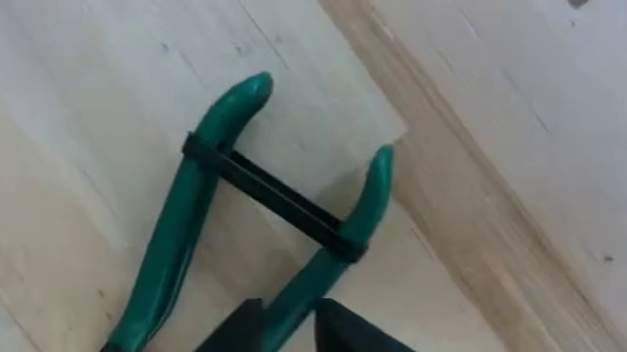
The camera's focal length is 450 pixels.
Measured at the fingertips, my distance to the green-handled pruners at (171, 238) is 4 centimetres.
